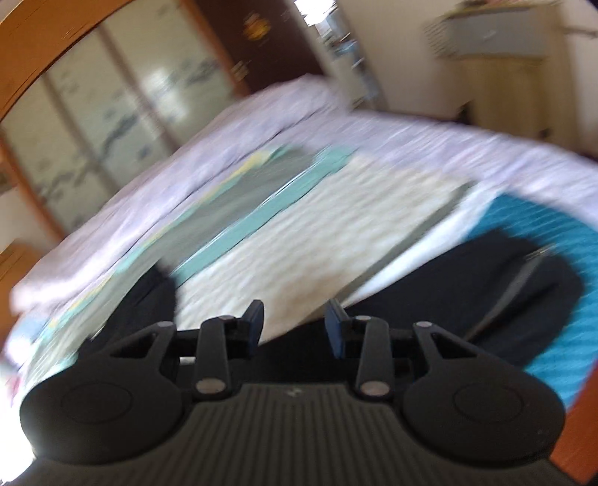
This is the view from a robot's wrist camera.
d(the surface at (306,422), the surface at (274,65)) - 232.9 centimeters
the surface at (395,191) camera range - 34.3 centimeters
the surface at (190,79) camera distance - 166.3 centimeters
